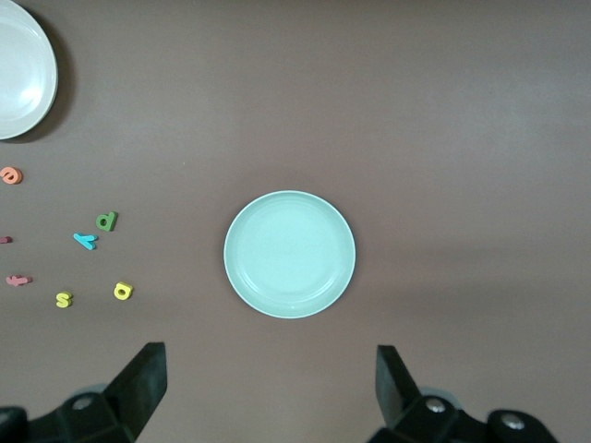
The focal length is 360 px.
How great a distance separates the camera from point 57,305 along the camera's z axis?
1.907 ft

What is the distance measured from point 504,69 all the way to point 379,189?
0.825 ft

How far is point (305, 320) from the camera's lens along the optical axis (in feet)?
1.903

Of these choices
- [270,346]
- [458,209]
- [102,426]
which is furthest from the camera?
[270,346]

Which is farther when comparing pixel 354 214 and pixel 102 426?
pixel 354 214

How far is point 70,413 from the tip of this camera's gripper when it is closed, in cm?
8.3

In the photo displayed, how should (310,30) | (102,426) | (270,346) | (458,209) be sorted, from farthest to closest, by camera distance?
(270,346), (458,209), (310,30), (102,426)

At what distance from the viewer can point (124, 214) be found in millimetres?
558

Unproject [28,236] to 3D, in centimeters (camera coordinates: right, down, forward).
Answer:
(-43.1, 2.2, 56.5)

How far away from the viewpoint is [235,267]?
55.5cm

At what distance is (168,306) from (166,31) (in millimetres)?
422

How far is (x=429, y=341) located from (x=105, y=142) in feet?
1.973

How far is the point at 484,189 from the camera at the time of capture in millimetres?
547

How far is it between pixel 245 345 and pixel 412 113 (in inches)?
17.78

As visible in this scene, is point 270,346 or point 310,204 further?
point 270,346

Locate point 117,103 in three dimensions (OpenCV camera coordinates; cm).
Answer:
(-27.1, -18.0, 53.4)

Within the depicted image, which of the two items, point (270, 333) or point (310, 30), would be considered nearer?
point (310, 30)

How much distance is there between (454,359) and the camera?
0.587m

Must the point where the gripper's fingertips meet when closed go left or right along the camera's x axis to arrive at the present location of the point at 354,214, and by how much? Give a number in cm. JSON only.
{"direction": "right", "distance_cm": 9.8}

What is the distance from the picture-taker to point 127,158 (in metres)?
0.545

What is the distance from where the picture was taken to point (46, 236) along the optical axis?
56.5 cm

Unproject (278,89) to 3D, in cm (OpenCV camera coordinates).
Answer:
(-2.9, -19.7, 52.8)

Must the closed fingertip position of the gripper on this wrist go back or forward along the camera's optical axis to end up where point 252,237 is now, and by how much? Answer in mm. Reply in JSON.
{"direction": "forward", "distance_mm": 391}

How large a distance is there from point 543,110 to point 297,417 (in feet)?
2.052

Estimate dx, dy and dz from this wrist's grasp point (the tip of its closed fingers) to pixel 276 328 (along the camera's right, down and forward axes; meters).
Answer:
(-0.024, 0.112, 0.419)

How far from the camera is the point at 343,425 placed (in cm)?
60.7

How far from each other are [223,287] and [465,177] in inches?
16.38
